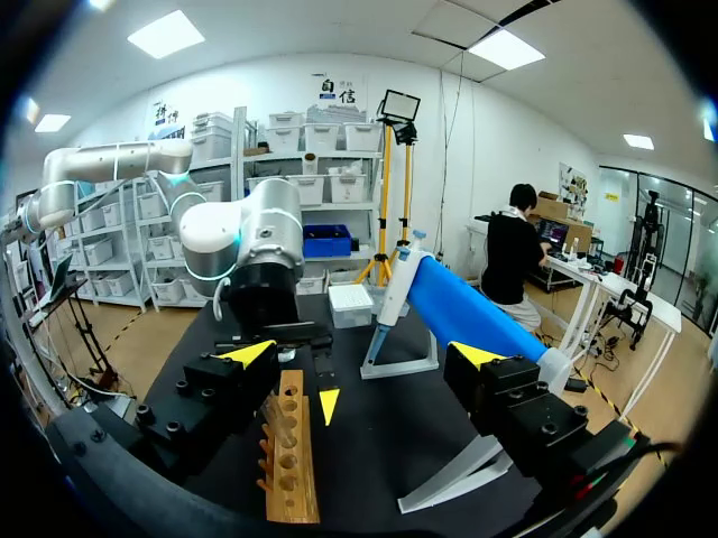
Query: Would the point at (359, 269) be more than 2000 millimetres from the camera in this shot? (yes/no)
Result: Yes.
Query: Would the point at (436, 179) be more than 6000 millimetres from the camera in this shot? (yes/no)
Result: No.
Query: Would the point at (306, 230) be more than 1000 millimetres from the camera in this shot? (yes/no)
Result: Yes.
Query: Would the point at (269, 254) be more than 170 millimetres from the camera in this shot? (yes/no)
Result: Yes.
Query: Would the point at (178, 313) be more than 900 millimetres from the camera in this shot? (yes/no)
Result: Yes.
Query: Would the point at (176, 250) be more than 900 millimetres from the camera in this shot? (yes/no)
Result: Yes.
